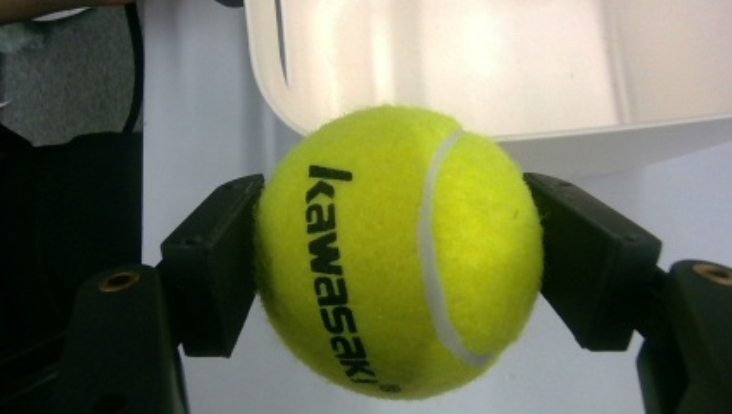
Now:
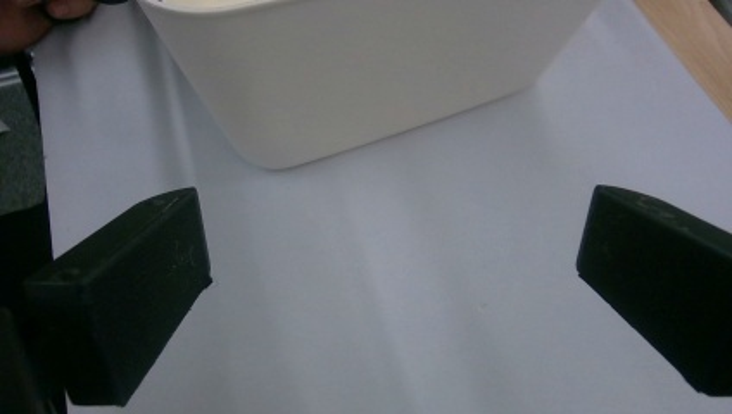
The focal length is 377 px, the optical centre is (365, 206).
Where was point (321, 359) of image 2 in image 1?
hidden
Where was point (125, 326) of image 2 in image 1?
on the gripper
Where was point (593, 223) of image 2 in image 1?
on the gripper
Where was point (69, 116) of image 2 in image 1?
[169, 85]
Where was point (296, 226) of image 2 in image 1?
hidden
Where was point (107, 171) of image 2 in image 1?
[197, 152]
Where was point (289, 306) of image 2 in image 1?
hidden
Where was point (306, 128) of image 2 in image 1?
hidden
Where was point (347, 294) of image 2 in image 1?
hidden
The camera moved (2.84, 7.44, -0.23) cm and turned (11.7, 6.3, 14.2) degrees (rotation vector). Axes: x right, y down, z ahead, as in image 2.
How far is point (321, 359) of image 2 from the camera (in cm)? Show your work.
Match in image 1: hidden, so can't triangulate
Depth by eye ≈ 22.5 cm
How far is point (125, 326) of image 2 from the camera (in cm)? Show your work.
Match in image 1: it moves with the camera, so can't triangulate
Depth by eye ≈ 6.2 cm
